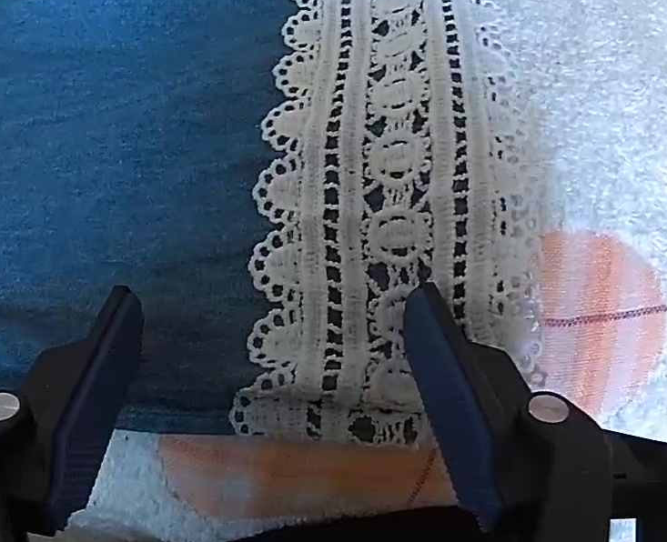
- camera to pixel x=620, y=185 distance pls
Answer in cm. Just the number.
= 14.7
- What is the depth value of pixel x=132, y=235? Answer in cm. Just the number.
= 14.0
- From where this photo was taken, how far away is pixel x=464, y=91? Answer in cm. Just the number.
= 13.6
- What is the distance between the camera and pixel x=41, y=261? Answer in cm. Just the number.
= 13.8
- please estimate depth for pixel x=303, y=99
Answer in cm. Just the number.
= 14.9
